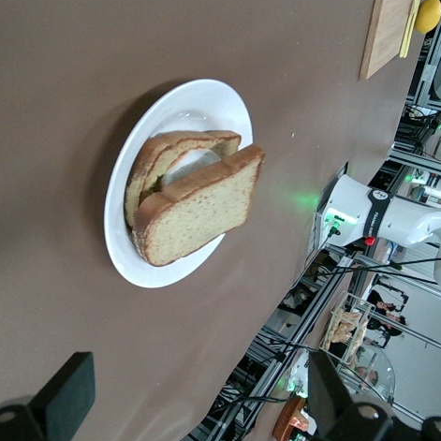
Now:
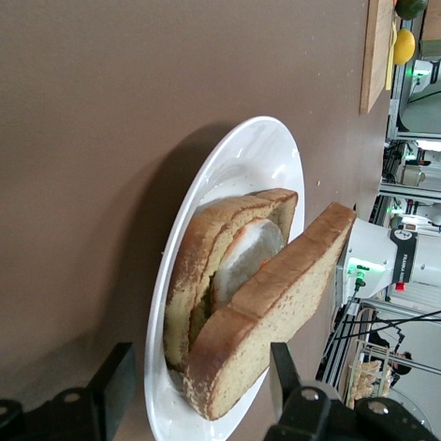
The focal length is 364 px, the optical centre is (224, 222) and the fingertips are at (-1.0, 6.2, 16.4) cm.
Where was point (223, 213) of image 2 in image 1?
[172, 139]
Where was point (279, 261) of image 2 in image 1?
[199, 173]
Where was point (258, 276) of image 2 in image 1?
[183, 179]
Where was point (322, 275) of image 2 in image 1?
[240, 193]
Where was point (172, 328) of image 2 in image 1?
[129, 202]
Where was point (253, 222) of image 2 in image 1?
[196, 149]
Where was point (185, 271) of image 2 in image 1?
[139, 168]
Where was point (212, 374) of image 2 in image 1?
[144, 227]
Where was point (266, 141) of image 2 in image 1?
[216, 97]
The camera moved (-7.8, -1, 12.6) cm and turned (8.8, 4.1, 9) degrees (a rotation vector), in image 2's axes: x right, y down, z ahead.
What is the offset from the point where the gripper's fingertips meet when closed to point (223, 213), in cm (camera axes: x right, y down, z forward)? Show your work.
Match in image 1: (172, 139)
Lens distortion: small
With the camera's turn undone = (172, 139) rotated by (-8.8, -4.1, -9) degrees = (139, 206)
Disparity in x = 139 − 223 = -84 px
Pixels from centre = 139 − 224 = -85 px
Depth = (focal length × move right − pixels from centre × move ahead) / disparity = (364 × (-7.8) − (-85) × 12.6) / (-84) = (-2839.2 − (-1071)) / (-84) = -1768.2 / (-84) = 21.1 cm
Right of the camera = (x − centre x) × depth / focal length = (223 − 224) × 21.1 / 364 = -0.1 cm
Down from the camera = (y − centre y) × depth / focal length = (213 − 222) × 21.1 / 364 = -0.5 cm
From the fingertips = (right, down, depth) − fingertips = (-0.1, -0.5, 21.1) − (-1.0, 6.2, 16.4) = (0.9, -6.7, 4.7) cm
Between the fingers? no
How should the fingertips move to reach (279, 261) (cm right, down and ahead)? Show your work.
Match in image 1: (199, 173)
Lens distortion: small
With the camera's turn undone = (199, 173) rotated by (-8.8, -4.1, -9) degrees = (170, 235)
Disparity in x = 170 − 279 = -109 px
Pixels from centre = 170 − 224 = -54 px
Depth = (focal length × move right − pixels from centre × move ahead) / disparity = (364 × (-7.8) − (-54) × 12.6) / (-109) = (-2839.2 − (-680.4)) / (-109) = -2158.8 / (-109) = 19.8 cm
Right of the camera = (x − centre x) × depth / focal length = (279 − 224) × 19.8 / 364 = 3.0 cm
Down from the camera = (y − centre y) × depth / focal length = (261 − 222) × 19.8 / 364 = 2.1 cm
From the fingertips = (right, down, depth) − fingertips = (3.0, 2.1, 19.8) − (-1.0, 6.2, 16.4) = (4.0, -4.1, 3.4) cm
Between the fingers? no
